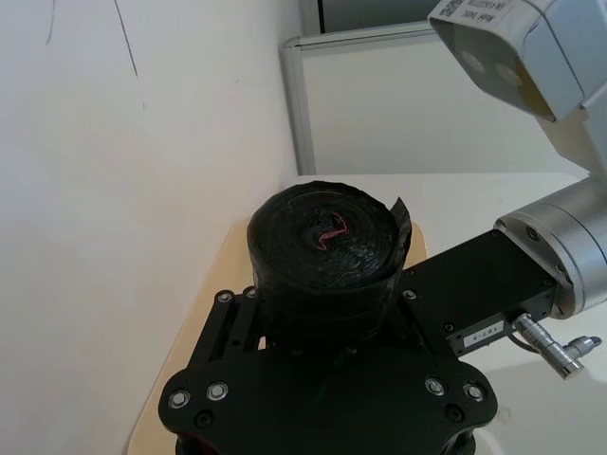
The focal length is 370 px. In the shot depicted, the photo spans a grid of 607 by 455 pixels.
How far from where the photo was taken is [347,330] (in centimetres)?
11.7

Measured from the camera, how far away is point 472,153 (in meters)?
0.722

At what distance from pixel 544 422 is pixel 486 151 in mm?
524

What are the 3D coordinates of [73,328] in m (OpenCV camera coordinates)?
(-0.157, 0.068, 0.253)

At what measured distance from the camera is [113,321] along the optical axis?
0.293 m

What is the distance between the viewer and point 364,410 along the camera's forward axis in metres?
0.107

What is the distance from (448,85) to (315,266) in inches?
26.29

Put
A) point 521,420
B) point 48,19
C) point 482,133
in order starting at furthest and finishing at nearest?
point 482,133 > point 521,420 > point 48,19

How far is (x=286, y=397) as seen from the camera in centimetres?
11.0

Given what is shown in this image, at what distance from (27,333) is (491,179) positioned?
2.136 feet

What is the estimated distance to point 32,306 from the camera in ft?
0.725

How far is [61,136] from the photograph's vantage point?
0.738ft

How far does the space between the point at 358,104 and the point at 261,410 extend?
668mm

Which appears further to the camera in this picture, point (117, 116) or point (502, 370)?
point (502, 370)

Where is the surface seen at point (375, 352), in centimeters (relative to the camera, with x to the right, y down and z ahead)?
(2.4, 4.1, 12.3)

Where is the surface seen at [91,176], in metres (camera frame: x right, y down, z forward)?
(-0.144, -0.036, 0.253)

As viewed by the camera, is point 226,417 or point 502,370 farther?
point 502,370

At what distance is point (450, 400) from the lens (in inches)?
4.15

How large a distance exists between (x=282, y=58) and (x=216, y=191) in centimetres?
33.7

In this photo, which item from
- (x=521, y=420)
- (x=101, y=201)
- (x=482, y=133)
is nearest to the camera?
(x=101, y=201)

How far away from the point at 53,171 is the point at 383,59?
58.0 cm

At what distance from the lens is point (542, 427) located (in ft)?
1.065

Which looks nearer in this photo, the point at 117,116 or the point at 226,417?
the point at 226,417
